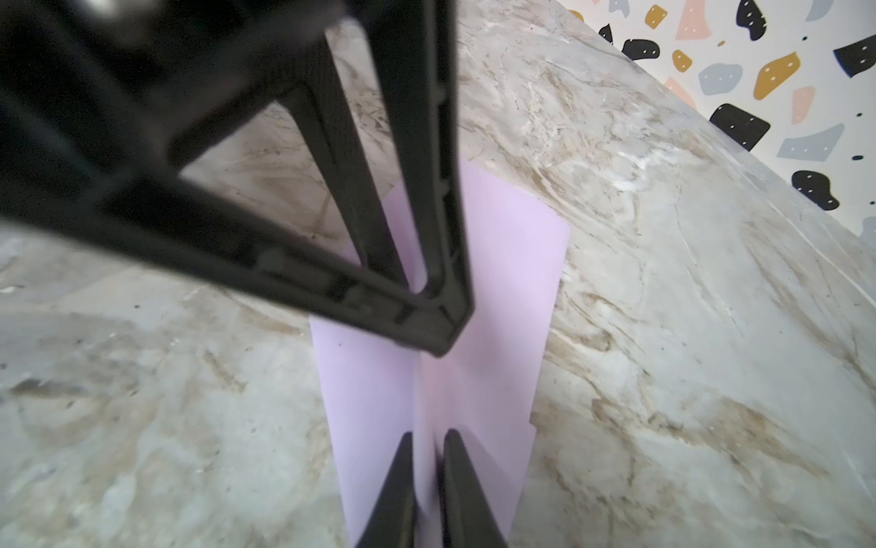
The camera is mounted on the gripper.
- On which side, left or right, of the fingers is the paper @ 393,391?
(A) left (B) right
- (A)
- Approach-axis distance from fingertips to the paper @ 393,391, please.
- 0.020 m
